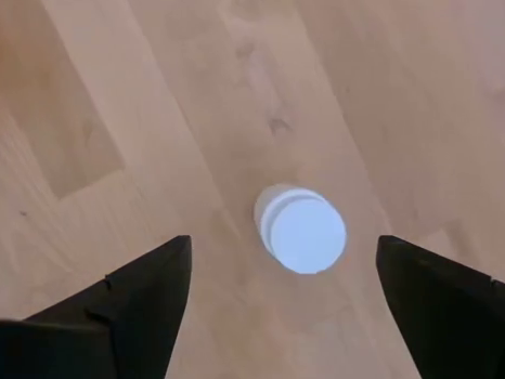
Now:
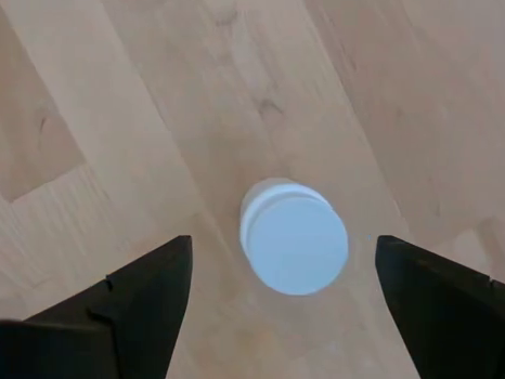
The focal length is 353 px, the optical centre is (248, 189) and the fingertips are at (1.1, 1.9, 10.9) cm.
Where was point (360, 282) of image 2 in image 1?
[352, 268]
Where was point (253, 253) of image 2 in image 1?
[273, 246]
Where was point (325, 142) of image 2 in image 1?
[325, 154]
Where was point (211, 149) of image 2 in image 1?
[231, 158]
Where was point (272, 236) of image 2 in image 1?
[290, 228]
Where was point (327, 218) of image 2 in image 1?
[329, 215]
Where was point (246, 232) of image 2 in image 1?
[266, 227]
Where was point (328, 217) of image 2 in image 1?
[330, 214]
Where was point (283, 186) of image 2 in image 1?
[294, 190]
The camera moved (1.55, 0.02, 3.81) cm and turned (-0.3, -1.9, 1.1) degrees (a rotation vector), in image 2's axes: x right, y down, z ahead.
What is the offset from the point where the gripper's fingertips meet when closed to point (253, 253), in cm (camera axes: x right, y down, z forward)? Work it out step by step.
Match in image 1: (273, 246)
Lens distortion: small
Corrected for the turn = (273, 246) rotated by (0.3, 1.9, -1.1) degrees = (286, 244)
Shift in x = 286 - 253 = 33 px
Pixels from centre = 286 - 248 = 38 px
Depth = (focal length * move right - pixels from centre * move ahead) / shift = (353 * 1.55 - 38 * 3.81) / 33 = (547.15 - 144.78) / 33 = 402.37 / 33 = 12.2 cm
Right of the camera = (x - centre x) * depth / focal length = (253 - 248) * 12.2 / 353 = 0.2 cm
Down from the camera = (y - centre y) * depth / focal length = (253 - 189) * 12.2 / 353 = 2.2 cm
From the fingertips = (right, down, depth) - fingertips = (0.2, 2.2, 12.2) - (1.1, 1.9, 10.9) = (-0.9, 0.3, 1.3) cm
Between the fingers? maybe
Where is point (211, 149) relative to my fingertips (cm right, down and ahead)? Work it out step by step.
Match in image 1: (231, 158)
Lens distortion: small
Corrected for the turn = (231, 158) rotated by (0.3, 1.9, -1.1) degrees = (242, 156)
Shift in x = 242 - 211 = 31 px
Pixels from centre = 242 - 248 = -6 px
Depth = (focal length * move right - pixels from centre * move ahead) / shift = (353 * 1.55 - (-6) * 3.81) / 31 = (547.15 - (-22.86)) / 31 = 570.01 / 31 = 18.4 cm
Right of the camera = (x - centre x) * depth / focal length = (211 - 248) * 18.4 / 353 = -1.9 cm
Down from the camera = (y - centre y) * depth / focal length = (149 - 189) * 18.4 / 353 = -2.1 cm
From the fingertips = (right, down, depth) - fingertips = (-1.9, -2.1, 18.4) - (1.1, 1.9, 10.9) = (-3.0, -4.0, 7.5) cm
Between the fingers? no
